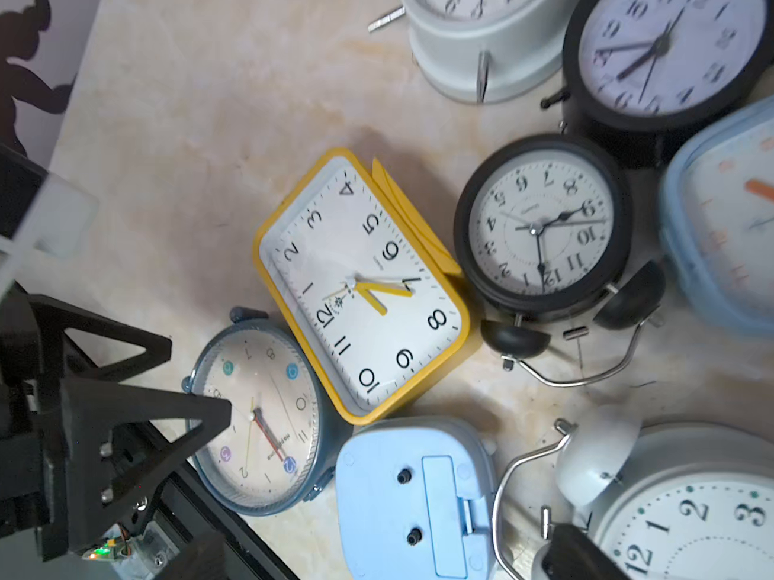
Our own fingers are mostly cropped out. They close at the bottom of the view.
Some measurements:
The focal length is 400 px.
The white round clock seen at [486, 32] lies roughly nine inches from the fingertips.
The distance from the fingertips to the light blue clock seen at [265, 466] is eight inches.
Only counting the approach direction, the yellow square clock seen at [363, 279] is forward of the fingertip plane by seven inches.
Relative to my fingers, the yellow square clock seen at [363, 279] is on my left.
